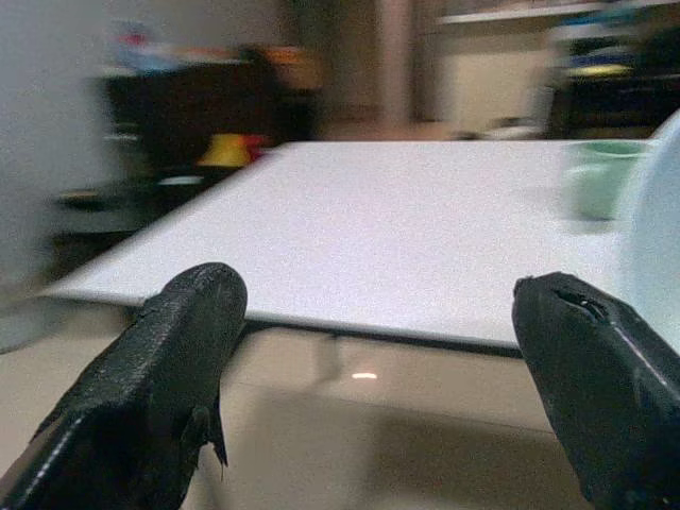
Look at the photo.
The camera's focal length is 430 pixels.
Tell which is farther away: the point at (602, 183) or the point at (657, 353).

The point at (602, 183).

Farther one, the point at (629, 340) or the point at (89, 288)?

The point at (89, 288).

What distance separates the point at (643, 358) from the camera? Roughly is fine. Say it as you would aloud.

Sixty-four millimetres.

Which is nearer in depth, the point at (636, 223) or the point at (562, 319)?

The point at (562, 319).

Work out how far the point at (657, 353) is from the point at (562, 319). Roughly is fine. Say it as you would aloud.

Eighteen millimetres.

